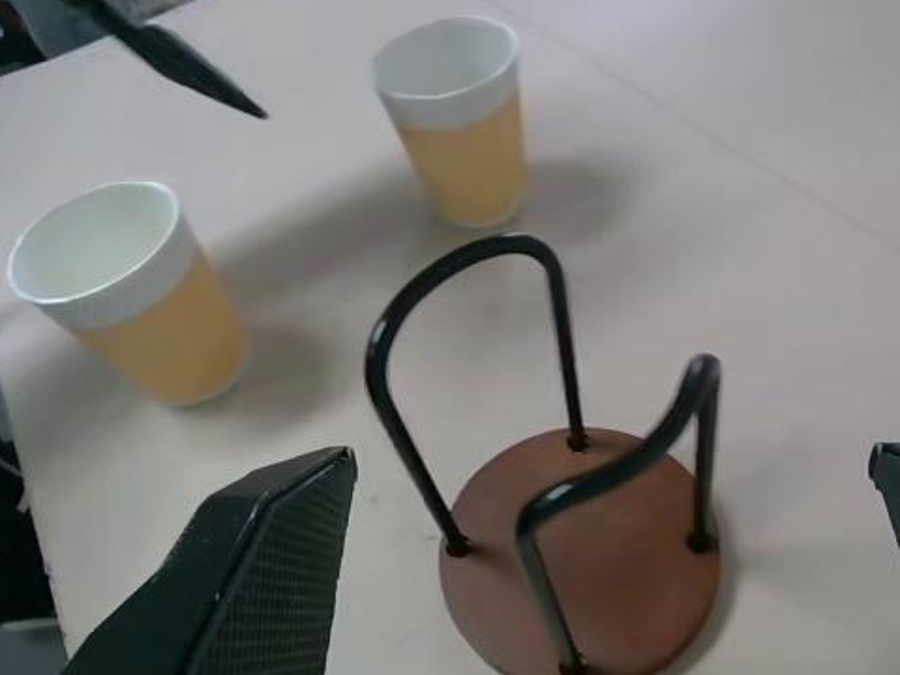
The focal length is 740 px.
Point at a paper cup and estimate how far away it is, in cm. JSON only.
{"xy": [150, 270], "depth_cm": 28.8}
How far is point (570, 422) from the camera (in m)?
0.277
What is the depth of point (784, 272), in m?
0.345
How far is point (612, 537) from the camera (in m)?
0.269
